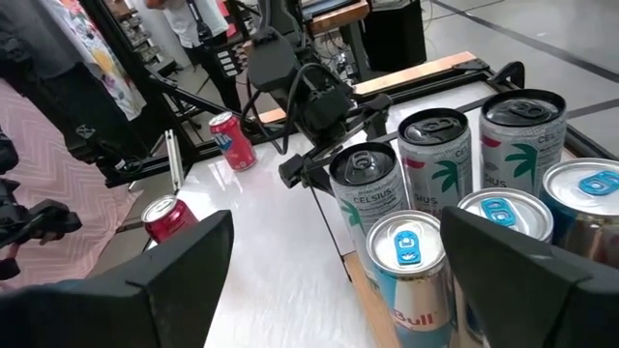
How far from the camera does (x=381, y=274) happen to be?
0.657 feet

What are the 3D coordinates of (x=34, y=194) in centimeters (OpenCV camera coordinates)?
(-168.0, 13.1, 192.4)

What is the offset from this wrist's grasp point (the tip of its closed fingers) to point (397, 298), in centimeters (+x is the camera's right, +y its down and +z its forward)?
(4.9, 6.3, 9.6)

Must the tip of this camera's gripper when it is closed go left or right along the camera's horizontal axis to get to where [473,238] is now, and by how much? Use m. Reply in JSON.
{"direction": "right", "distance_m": 0.038}

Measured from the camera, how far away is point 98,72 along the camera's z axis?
8.750ft

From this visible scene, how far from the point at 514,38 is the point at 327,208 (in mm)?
3053

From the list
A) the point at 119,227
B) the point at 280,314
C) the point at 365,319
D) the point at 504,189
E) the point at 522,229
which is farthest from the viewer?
the point at 119,227

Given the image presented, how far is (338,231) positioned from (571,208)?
1.045ft

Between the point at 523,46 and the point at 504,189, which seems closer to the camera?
the point at 504,189

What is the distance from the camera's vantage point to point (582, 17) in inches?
101.71

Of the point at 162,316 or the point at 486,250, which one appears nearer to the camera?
the point at 162,316

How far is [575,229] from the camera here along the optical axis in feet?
0.610

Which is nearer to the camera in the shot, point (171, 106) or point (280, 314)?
point (280, 314)

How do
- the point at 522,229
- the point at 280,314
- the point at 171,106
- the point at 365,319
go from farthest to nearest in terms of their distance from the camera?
1. the point at 171,106
2. the point at 280,314
3. the point at 365,319
4. the point at 522,229

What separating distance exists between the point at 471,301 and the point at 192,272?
0.079 m

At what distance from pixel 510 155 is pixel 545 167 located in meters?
0.028

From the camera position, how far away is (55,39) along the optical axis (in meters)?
2.282

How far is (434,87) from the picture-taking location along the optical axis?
2.295ft

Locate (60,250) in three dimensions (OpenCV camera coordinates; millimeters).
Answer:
(-1569, 493, 1988)

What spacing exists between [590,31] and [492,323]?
3.309 metres

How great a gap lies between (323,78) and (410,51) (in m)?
2.631

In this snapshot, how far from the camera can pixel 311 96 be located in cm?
37.9

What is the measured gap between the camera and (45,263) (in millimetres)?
1876

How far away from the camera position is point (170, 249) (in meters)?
0.073

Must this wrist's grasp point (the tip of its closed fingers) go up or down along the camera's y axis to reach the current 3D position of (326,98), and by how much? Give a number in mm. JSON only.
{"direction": "up", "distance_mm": 108}

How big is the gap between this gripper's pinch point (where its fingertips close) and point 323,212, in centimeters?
41.3

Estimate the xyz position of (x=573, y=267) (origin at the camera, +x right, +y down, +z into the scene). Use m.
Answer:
(0.060, 0.021, 0.070)
